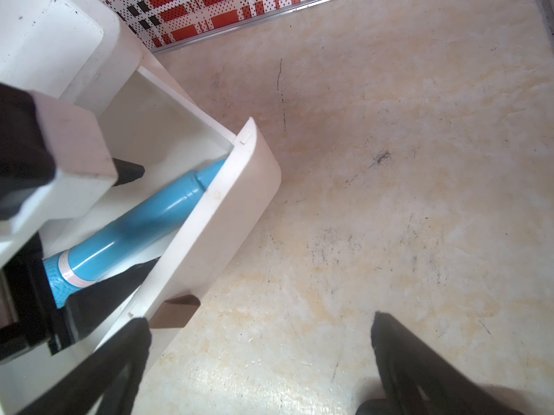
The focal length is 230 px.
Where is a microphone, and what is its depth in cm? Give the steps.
Position in the image: (140, 227)
Opposite edges: (127, 212), (149, 245)
Span in pixels = √((149 - 127)² + (245 - 212)²) = 40 px
Actual span ≈ 3.5 cm
Distance = focal length · actual span / span in pixels = 230 · 3.5 / 40 = 20.1 cm
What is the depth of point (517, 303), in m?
0.247
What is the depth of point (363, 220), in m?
0.319
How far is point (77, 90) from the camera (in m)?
0.176
